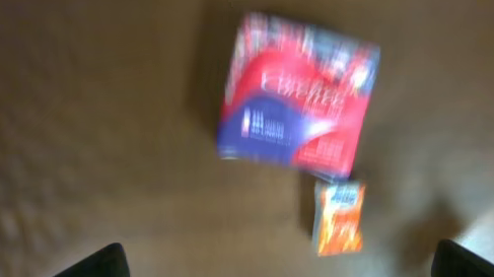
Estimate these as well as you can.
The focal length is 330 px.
Can you estimate how wide the orange carton @ <339, 197> actually is? Roughly is fine.
It's about 5 centimetres across.

What is the depth value of the orange carton @ <339, 197>? Roughly is fine.
Close to 34 centimetres.

